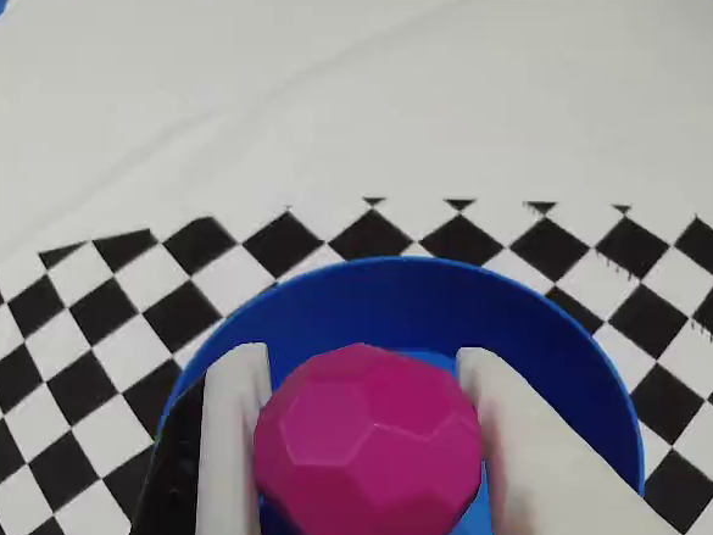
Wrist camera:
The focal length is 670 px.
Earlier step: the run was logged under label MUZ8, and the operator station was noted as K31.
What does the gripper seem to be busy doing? Moving an object into or out of a container
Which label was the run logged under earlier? The run was logged under label MUZ8.
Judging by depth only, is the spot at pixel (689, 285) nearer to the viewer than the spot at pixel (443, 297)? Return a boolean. False
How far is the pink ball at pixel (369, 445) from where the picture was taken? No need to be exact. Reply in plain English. Relative to the camera, the pink ball at pixel (369, 445) sits at a depth of 3 inches.
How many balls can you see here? Just one
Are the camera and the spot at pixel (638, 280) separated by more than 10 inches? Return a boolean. False
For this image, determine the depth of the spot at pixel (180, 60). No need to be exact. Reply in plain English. The camera depth at the spot at pixel (180, 60) is 11 inches.
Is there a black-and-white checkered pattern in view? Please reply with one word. Yes
